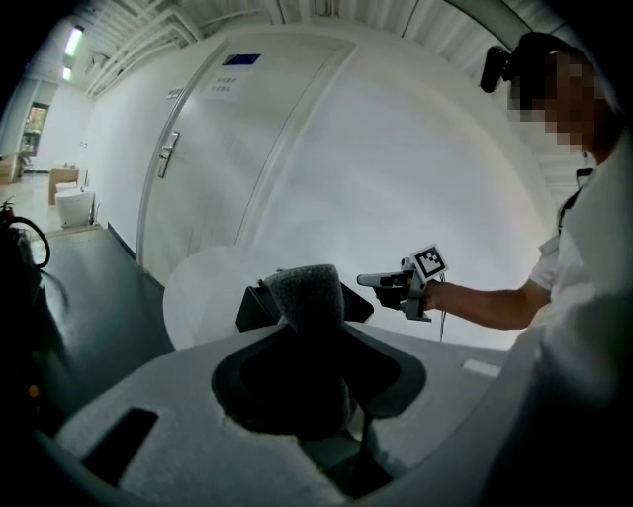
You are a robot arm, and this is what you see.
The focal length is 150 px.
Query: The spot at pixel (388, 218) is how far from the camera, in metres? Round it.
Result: It's about 0.68 m away.
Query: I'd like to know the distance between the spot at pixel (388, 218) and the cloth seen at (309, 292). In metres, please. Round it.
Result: Estimated: 0.72 m.
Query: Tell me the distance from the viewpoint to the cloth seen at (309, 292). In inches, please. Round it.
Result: I'd estimate 3 in.
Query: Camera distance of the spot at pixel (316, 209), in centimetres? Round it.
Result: Somewhere near 70 cm.
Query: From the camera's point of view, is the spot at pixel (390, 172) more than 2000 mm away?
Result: No.
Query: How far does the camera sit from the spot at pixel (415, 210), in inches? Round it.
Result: Its depth is about 26 in.
